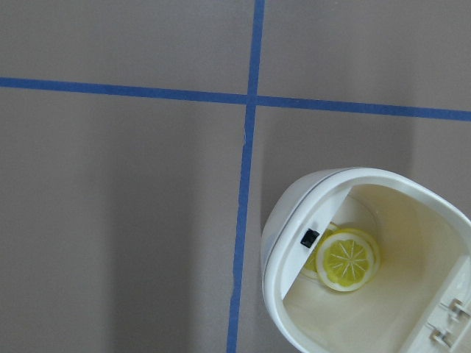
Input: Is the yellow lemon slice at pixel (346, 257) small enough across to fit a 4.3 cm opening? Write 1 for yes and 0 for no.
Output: 0
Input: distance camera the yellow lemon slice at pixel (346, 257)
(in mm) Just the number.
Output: 336
